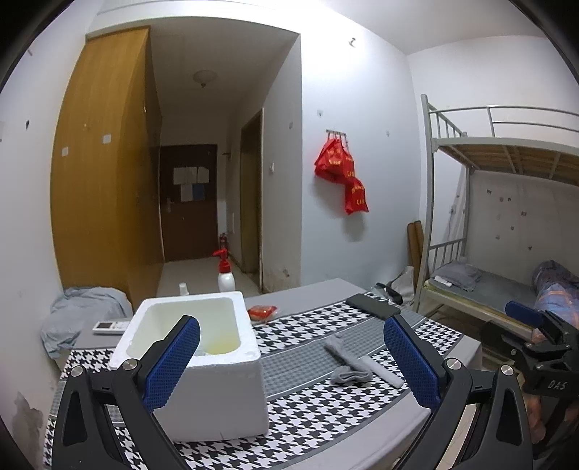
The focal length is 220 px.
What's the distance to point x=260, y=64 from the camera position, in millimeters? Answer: 1755 millimeters
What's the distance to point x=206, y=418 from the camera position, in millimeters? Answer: 200 millimeters
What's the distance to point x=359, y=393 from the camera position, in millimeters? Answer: 316 millimeters
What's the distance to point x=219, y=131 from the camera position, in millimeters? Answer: 3463 millimeters
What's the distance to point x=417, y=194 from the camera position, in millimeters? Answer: 2218 millimeters
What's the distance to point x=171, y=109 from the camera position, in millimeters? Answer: 2666 millimeters
